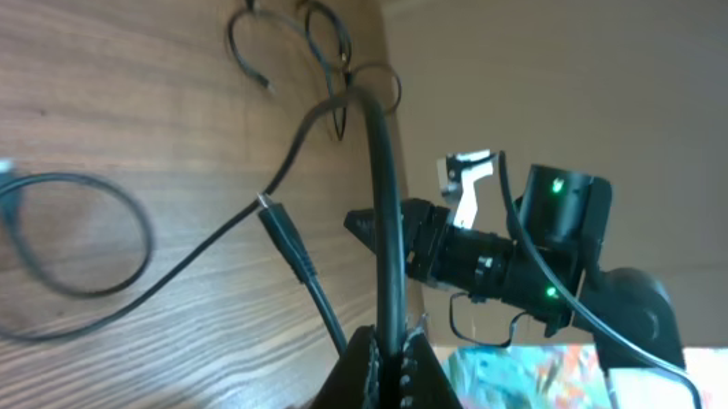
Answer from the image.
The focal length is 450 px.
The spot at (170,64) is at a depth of 513 mm.
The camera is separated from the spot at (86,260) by 419 mm.
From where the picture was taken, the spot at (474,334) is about 961 mm away.
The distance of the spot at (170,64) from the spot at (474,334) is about 780 mm.
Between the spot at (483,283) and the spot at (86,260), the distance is 356 mm.
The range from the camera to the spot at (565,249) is 347 mm.
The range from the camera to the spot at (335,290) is 733 mm.
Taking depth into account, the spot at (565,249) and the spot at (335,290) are 450 mm apart.
